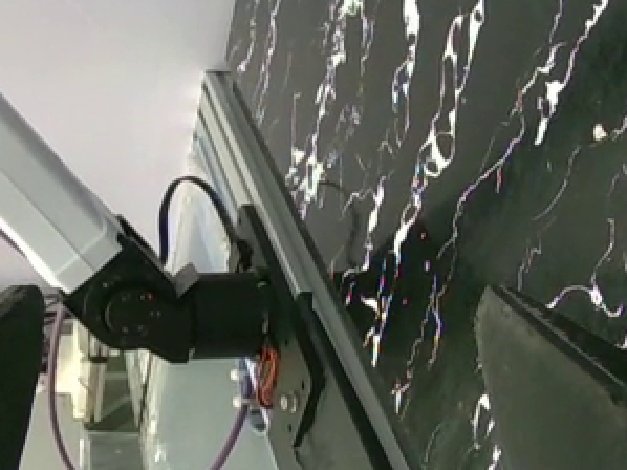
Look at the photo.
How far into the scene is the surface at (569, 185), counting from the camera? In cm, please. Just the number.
30.9
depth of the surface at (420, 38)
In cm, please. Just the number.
41.4
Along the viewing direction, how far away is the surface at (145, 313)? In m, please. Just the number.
0.542
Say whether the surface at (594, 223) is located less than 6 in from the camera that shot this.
Nope
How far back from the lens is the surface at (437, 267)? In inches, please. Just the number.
15.7
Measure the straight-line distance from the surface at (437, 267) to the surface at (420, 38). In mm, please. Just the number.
115
